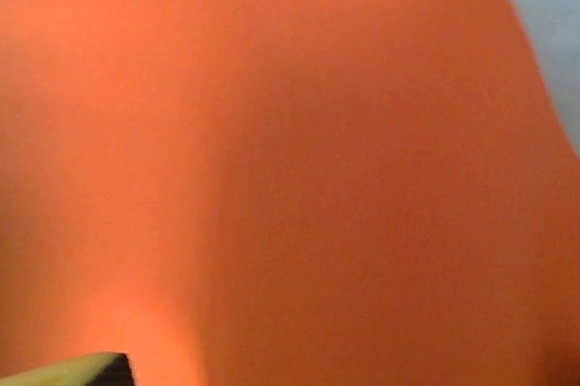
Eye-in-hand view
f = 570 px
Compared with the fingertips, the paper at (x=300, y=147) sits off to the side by 0.5 inches left.
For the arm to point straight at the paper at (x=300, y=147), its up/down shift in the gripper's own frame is 1.1 inches up.
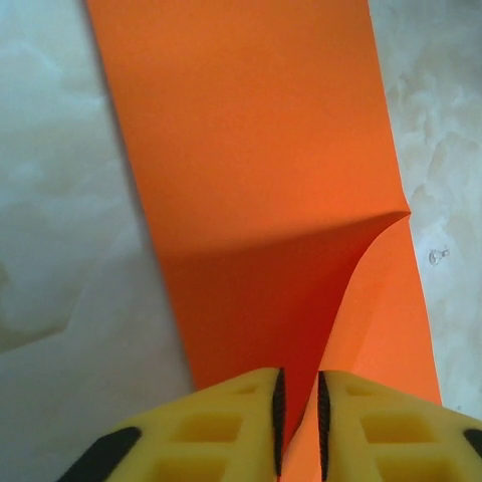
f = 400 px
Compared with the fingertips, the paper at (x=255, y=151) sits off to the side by 0.5 inches left.
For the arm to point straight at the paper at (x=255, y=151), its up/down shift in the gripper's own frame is 1.8 inches up.
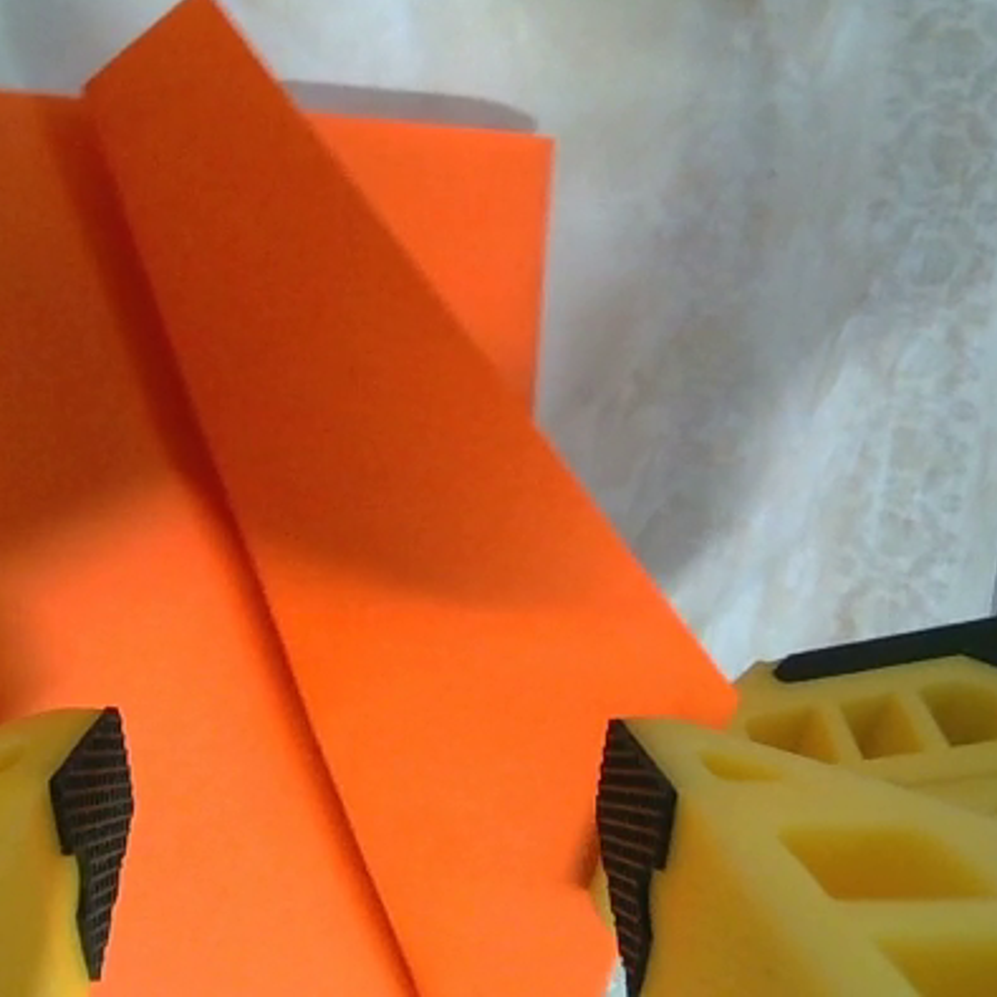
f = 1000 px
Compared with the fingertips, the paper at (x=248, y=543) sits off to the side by 0.5 inches left.
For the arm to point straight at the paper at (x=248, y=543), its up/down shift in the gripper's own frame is 0.3 inches up.
